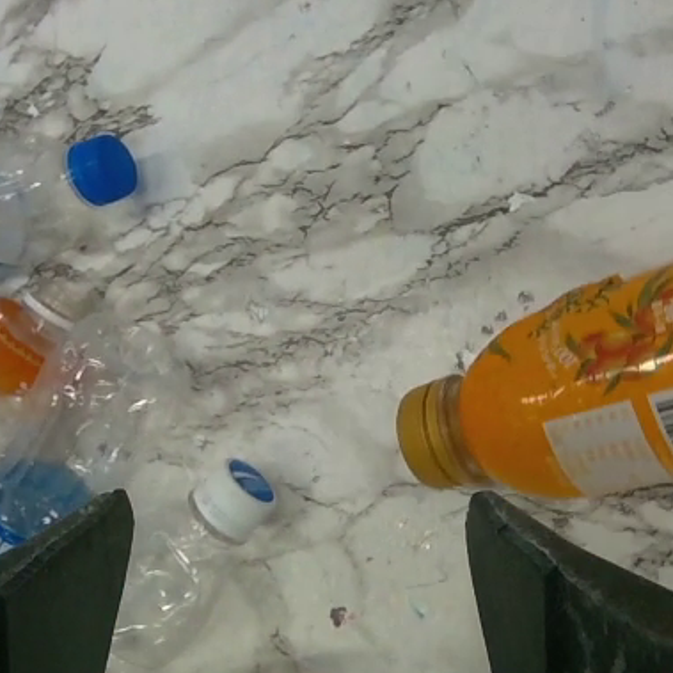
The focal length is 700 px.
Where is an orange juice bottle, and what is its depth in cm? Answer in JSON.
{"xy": [647, 380], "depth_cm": 18.6}
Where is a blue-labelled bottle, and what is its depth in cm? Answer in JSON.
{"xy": [11, 199], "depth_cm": 35.4}
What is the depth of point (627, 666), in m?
0.072
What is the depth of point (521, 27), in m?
0.267
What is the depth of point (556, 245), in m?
0.262
